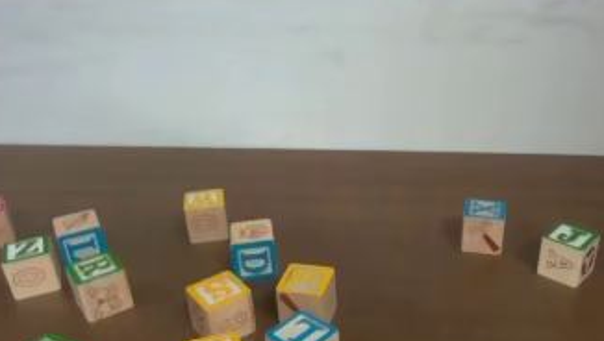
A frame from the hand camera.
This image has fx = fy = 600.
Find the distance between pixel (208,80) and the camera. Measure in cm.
About 63.2 centimeters.
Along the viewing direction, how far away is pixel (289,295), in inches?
About 14.5 inches.
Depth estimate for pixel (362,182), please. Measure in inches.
About 22.3 inches.
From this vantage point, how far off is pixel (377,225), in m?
About 0.491 meters.
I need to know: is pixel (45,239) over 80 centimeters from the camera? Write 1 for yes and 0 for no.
0
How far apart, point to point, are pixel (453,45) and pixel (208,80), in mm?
About 247 millimeters.
